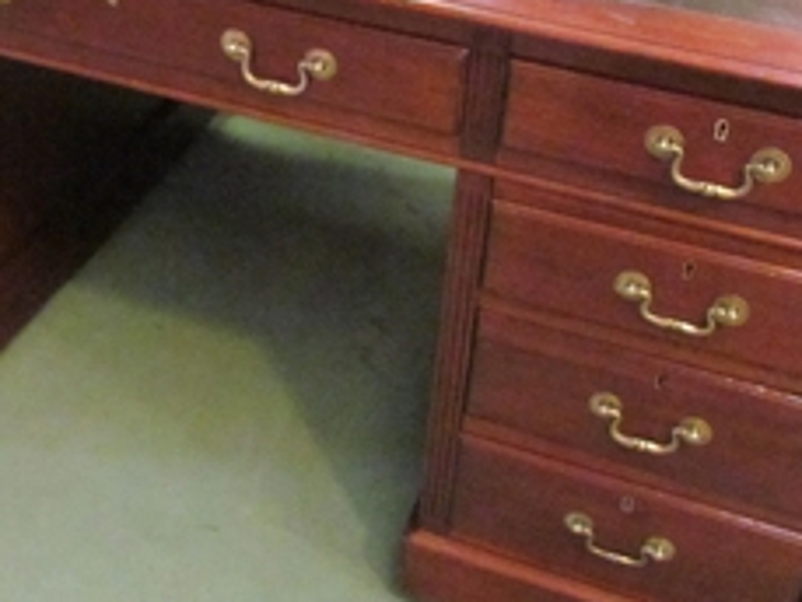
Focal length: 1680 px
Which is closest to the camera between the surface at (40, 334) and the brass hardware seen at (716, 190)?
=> The brass hardware seen at (716, 190)
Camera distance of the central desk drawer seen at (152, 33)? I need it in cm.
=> 155.6 cm
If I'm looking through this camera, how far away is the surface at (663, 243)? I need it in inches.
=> 57.5 in
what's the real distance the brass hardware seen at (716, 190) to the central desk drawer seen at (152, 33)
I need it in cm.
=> 52.7 cm
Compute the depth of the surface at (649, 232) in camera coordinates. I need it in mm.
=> 1463 mm
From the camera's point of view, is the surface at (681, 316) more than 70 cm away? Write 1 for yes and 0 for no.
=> 1
